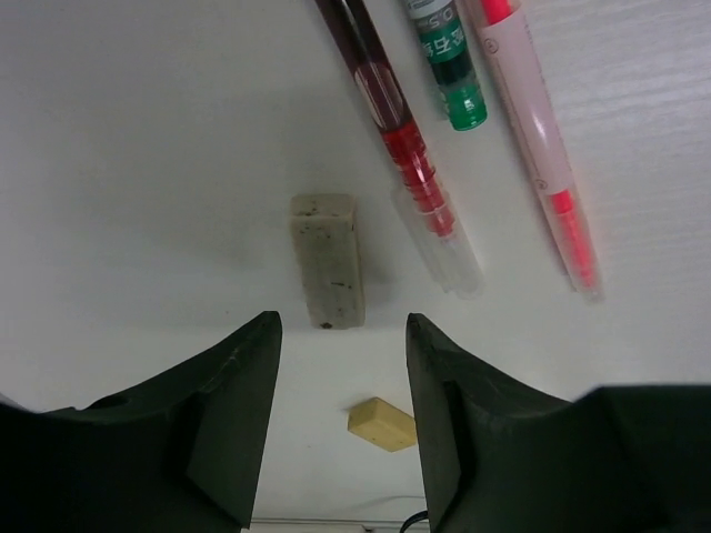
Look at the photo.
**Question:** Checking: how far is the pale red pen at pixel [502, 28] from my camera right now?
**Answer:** Roughly 9.2 centimeters.

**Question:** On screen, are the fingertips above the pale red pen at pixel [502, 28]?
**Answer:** No.

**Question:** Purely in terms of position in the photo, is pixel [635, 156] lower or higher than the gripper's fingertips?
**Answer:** Higher.

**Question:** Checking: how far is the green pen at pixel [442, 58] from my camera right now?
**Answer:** Roughly 9.7 centimeters.

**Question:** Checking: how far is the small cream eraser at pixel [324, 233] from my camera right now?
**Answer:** Roughly 13.3 centimeters.

